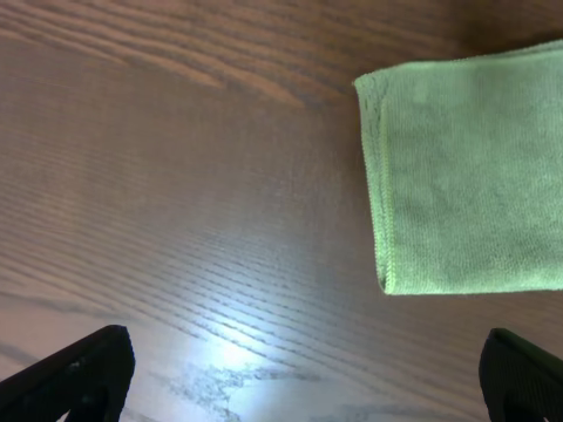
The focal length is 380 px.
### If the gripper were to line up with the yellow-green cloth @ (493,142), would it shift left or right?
Right.

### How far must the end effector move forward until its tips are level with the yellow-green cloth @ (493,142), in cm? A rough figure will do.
About 16 centimeters.

